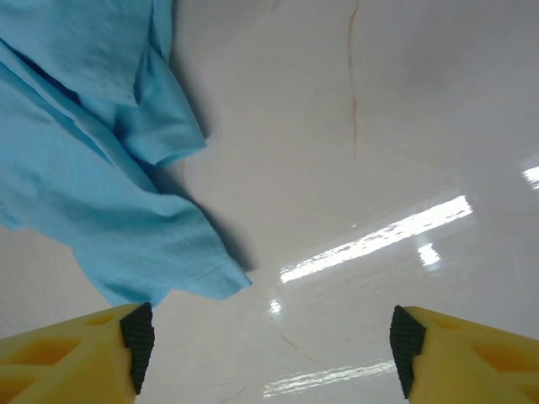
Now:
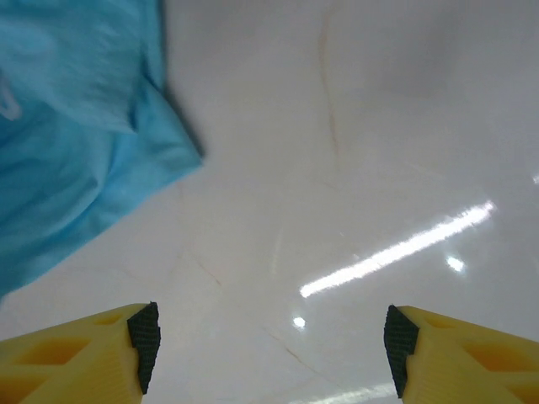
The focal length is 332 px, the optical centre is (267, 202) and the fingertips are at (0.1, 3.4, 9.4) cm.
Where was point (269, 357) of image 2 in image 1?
[264, 346]
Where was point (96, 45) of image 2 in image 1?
[98, 5]
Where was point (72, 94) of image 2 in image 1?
[69, 58]
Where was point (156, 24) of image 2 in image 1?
out of view
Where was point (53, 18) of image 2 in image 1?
out of view
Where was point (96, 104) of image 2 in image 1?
[97, 72]
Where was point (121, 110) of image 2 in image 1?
[126, 82]
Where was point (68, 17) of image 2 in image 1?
out of view
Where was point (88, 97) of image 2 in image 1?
[88, 63]
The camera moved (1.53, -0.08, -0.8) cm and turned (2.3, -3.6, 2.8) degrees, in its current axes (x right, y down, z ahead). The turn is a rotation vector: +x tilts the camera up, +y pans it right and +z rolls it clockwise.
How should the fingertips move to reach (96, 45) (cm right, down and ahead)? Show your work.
In image 1: (98, 5)
Lens distortion: small
Corrected for the turn = (98, 5) rotated by (-2.3, 3.6, -2.8) degrees = (118, 36)
Disparity in x = 118 - 96 = 22 px
Pixels from centre = 118 - 267 = -149 px
Depth = (focal length * move right - pixels from centre * move ahead) / disparity = (332 * 1.53 - (-149) * (-0.8)) / 22 = (507.96 - 119.2) / 22 = 388.76 / 22 = 17.7 cm
Right of the camera ≈ -9.3 cm
Down from the camera ≈ -8.4 cm
From the fingertips = (right, down, depth) - fingertips = (-9.3, -8.4, 17.7) - (0.1, 3.4, 9.4) = (-9.4, -11.8, 8.3) cm
Between the fingers? no
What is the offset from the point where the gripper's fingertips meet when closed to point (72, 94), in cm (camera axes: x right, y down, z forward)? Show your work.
In image 1: (69, 58)
Lens distortion: small
Corrected for the turn = (69, 58) rotated by (-2.3, 3.6, -2.8) degrees = (93, 87)
Disparity in x = 93 - 72 = 21 px
Pixels from centre = 93 - 267 = -174 px
Depth = (focal length * move right - pixels from centre * move ahead) / disparity = (332 * 1.53 - (-174) * (-0.8)) / 21 = (507.96 - 139.2) / 21 = 368.76 / 21 = 17.6 cm
Right of the camera ≈ -10.5 cm
Down from the camera ≈ -5.8 cm
From the fingertips = (right, down, depth) - fingertips = (-10.5, -5.8, 17.6) - (0.1, 3.4, 9.4) = (-10.6, -9.2, 8.2) cm
Between the fingers? no
